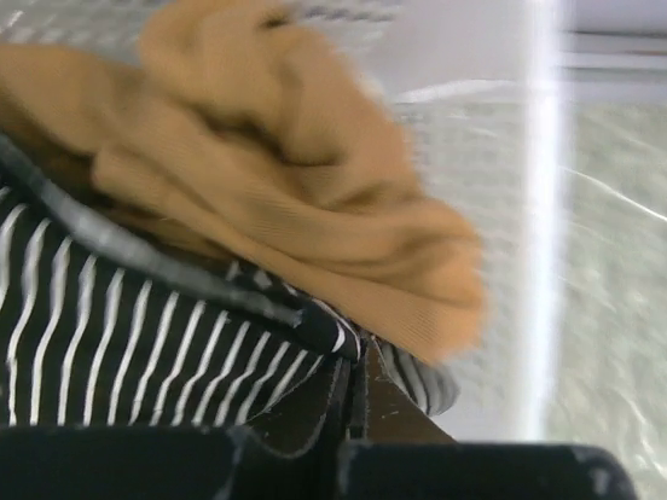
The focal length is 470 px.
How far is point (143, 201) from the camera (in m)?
0.163
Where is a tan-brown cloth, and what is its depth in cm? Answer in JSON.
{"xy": [243, 145], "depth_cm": 15.2}
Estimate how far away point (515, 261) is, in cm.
20.4
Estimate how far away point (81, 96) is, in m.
0.177
